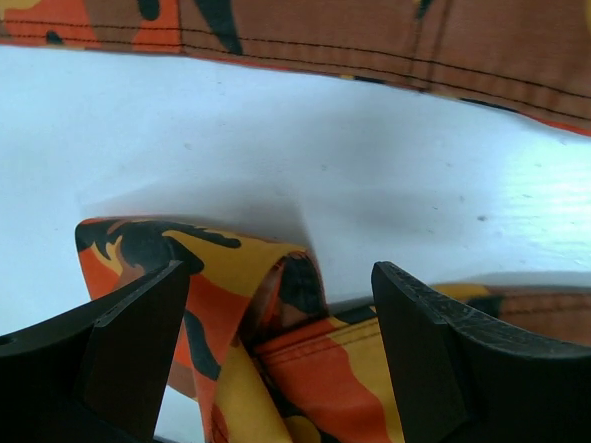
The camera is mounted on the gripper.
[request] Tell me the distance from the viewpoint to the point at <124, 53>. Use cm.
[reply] approximately 17.6 centimeters
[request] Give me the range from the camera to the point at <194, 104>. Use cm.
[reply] approximately 17.4 centimeters
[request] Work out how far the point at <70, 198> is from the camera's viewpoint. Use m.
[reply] approximately 0.239 meters
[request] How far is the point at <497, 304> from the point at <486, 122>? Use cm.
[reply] approximately 7.3 centimeters
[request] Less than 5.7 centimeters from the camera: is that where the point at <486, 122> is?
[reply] no
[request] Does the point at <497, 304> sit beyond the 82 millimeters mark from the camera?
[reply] yes
